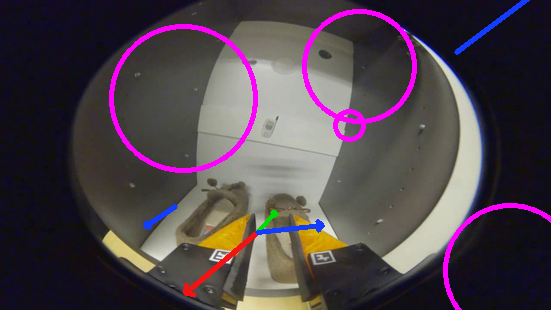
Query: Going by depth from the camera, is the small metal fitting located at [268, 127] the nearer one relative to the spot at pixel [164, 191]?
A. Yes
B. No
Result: B
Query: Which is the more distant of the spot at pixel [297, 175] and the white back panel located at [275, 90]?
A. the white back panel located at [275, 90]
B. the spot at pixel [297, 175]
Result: B
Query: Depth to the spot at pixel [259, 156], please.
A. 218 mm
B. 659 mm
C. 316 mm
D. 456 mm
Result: C
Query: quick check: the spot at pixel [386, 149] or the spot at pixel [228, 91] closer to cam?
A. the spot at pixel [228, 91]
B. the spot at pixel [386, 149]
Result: B
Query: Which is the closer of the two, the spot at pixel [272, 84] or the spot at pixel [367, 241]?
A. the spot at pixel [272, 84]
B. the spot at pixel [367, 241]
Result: B
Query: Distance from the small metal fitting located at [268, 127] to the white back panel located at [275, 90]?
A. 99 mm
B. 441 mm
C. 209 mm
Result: A
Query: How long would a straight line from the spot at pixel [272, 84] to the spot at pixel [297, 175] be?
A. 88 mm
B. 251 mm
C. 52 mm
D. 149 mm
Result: B
